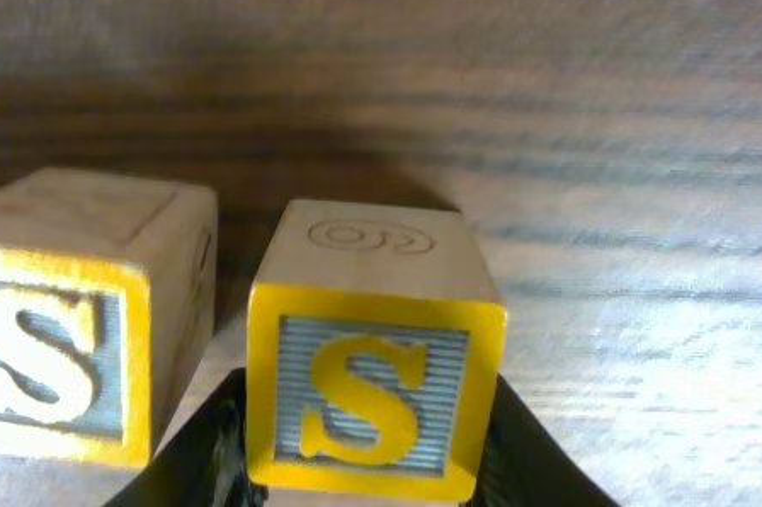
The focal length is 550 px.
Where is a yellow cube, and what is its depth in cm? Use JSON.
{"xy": [375, 308], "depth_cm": 6.6}
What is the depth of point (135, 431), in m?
0.072
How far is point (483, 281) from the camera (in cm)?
7.0
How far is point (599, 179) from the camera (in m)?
0.089
